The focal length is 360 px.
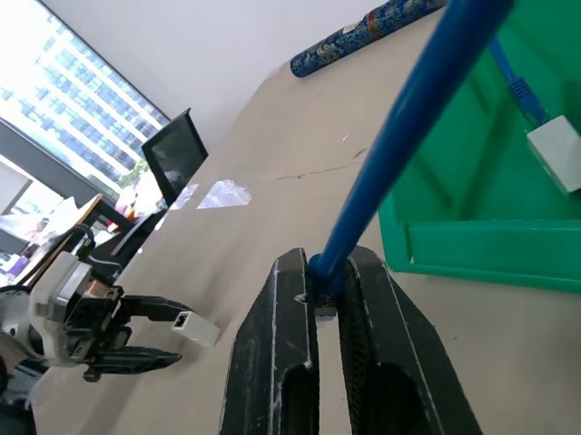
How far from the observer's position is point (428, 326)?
0.216 ft

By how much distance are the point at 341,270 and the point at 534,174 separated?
7.39 inches

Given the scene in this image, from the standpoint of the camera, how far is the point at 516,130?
0.22 meters

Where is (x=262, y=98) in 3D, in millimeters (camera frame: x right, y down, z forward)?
(-46, -247, 735)

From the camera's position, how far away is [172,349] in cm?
34.8

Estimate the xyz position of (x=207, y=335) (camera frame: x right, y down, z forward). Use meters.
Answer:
(-0.066, 0.100, 0.302)

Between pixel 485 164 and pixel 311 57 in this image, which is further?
pixel 311 57

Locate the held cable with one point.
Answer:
(408,117)

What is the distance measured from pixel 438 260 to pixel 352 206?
123mm

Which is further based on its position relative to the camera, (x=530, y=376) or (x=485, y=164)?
(x=485, y=164)

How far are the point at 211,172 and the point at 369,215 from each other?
610mm

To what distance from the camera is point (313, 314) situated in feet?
0.22

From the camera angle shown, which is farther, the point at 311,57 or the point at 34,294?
the point at 311,57

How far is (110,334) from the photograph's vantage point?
0.31 m

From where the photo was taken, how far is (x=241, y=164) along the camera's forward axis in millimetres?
565

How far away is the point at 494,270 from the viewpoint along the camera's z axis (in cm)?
15.0

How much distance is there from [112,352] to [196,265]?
0.491 ft

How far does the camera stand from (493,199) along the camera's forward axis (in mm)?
208
